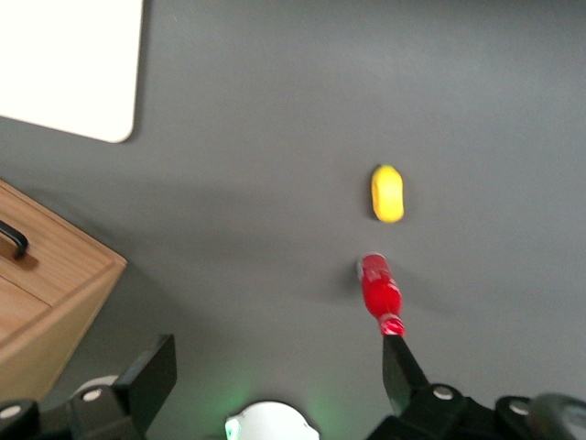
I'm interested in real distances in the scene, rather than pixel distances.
> Calculate the distance from the spot at pixel (x=376, y=144) to the spot at pixel (x=458, y=218).
Roughly 18.1cm in a straight line.
> If I'm looking through this camera, how far away is the spot at pixel (x=494, y=71)?
The camera is 49.7cm from the spot at pixel (x=494, y=71).
> At what distance from the camera does the spot at pixel (x=458, y=218) appear?
Roughly 56.6cm.
> From the camera, how far is the spot at pixel (x=376, y=144)?
Looks like 53.3cm.
